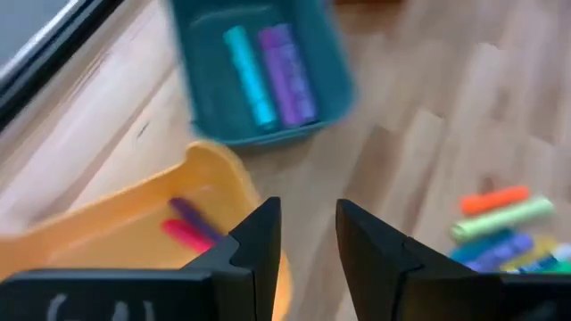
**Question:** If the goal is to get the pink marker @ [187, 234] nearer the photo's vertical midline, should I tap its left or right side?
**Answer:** Left.

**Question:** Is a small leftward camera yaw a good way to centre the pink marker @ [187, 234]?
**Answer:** Yes.

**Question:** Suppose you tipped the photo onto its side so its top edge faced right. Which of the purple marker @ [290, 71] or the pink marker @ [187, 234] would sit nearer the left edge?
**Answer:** The pink marker.

